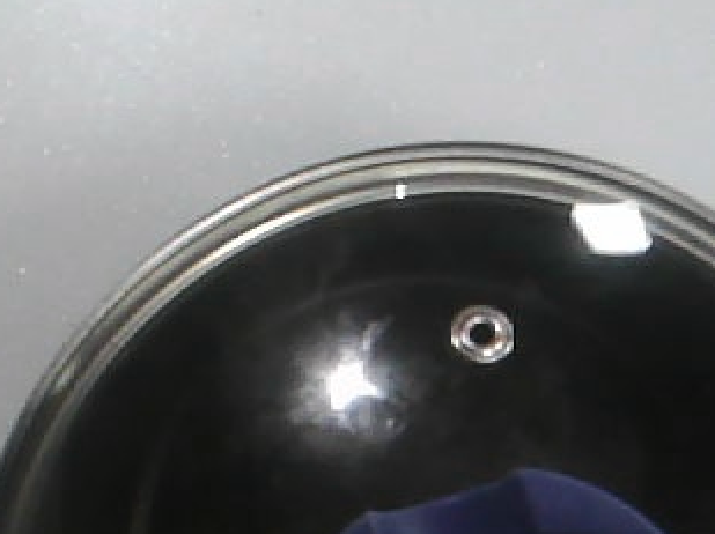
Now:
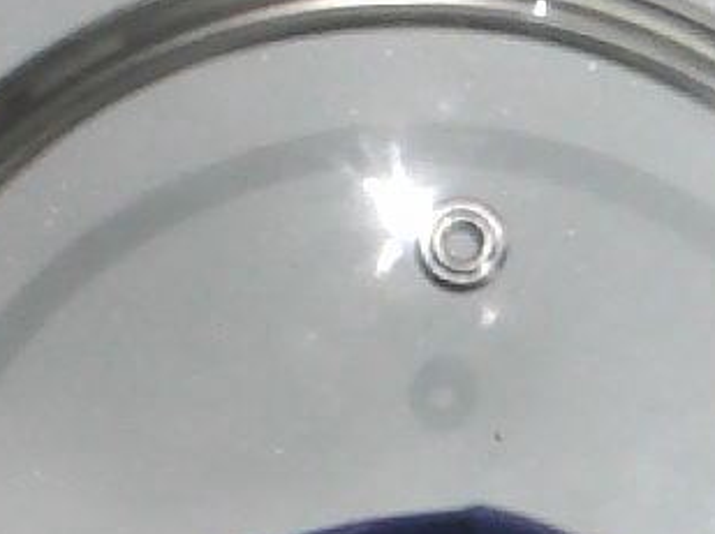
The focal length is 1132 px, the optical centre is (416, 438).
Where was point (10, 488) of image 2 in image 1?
out of view
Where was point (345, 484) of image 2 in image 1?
out of view
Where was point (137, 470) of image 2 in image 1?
out of view
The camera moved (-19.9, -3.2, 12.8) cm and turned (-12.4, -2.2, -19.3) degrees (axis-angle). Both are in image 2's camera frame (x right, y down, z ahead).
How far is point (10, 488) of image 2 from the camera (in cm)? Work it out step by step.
In image 1: out of view, so can't triangulate
Depth by eye ~ 16.7 cm
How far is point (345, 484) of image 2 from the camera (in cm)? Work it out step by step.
In image 1: out of view, so can't triangulate
Depth by eye ~ 16.6 cm
